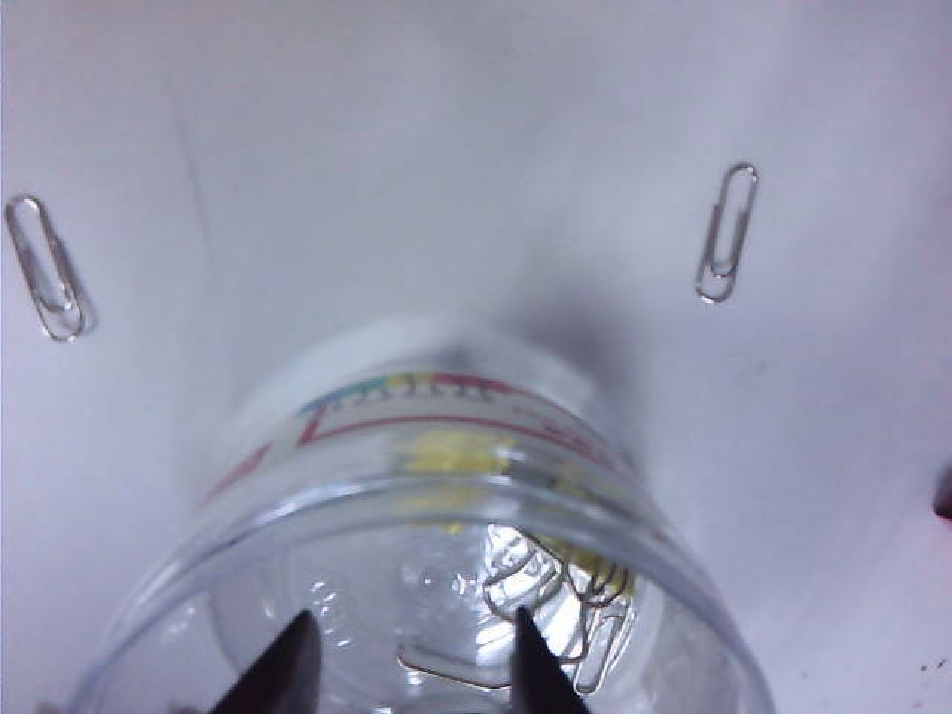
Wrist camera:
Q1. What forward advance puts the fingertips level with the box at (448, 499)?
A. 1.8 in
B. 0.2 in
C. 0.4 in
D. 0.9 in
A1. A. 1.8 in

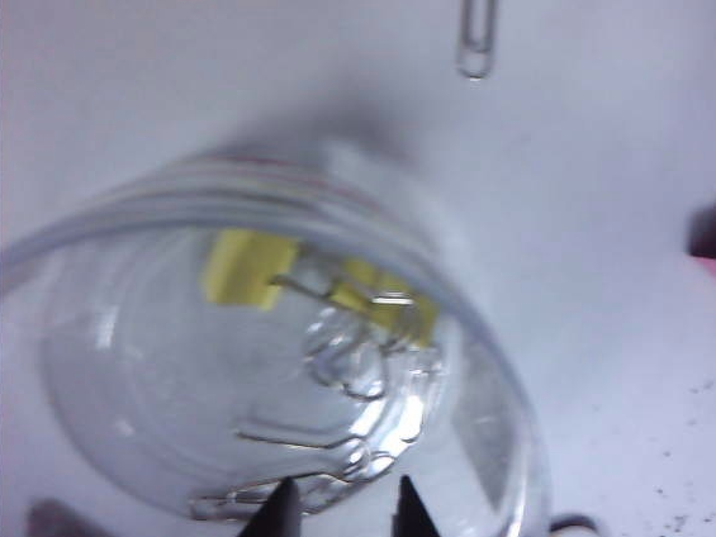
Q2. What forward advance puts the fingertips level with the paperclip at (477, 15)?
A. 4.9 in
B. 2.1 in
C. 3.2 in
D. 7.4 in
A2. C. 3.2 in

